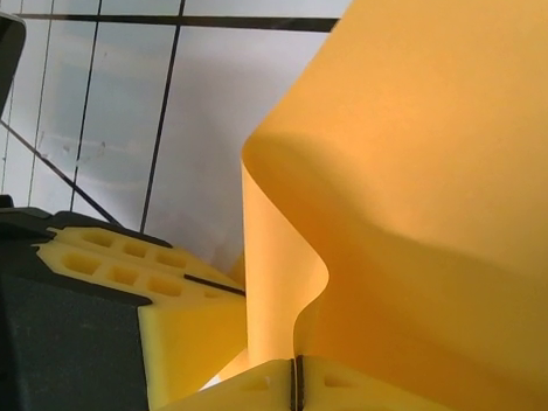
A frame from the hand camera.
The distance of the surface at column 185, row 368 from the surface at column 536, row 131 is about 103 millimeters.
Along the camera's viewing axis, the surface at column 185, row 368 is 126 millimeters out.
Looking through the camera, the surface at column 472, row 118 is about 94 millimeters away.
The depth gap between the surface at column 524, row 310 and the farther surface at column 27, row 362 is 30 millimeters.
The surface at column 536, row 131 is at a depth of 85 millimeters.
The depth at the surface at column 362, row 381 is 77 millimeters.
The surface at column 300, row 384 is at a depth of 77 millimeters.
Going straight from the surface at column 27, row 362 to the surface at column 362, row 381 covers 88 millimeters.
